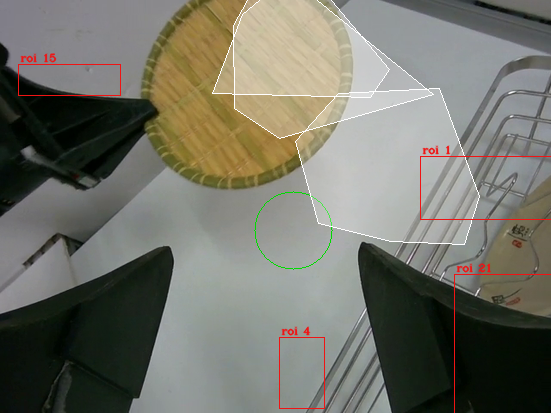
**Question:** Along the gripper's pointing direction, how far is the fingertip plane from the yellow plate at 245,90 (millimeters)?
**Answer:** 162

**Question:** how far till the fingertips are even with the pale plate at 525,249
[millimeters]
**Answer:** 77

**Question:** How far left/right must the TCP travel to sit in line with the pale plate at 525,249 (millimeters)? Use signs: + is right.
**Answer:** 220

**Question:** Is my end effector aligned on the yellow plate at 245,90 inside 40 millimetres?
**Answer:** yes

